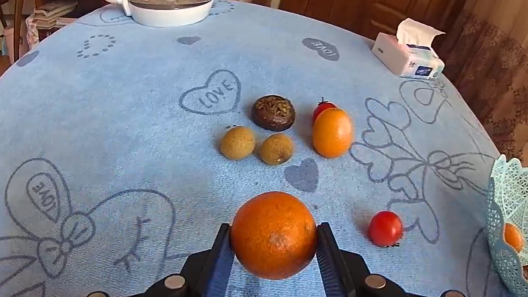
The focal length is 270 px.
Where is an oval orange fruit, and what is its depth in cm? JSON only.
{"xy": [273, 229], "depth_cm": 10.1}
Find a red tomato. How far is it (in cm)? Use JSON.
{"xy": [386, 225], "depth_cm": 18.6}
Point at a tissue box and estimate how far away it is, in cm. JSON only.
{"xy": [410, 60], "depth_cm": 40.7}
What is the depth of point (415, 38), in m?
0.430
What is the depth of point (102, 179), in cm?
17.3
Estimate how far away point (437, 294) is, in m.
0.173
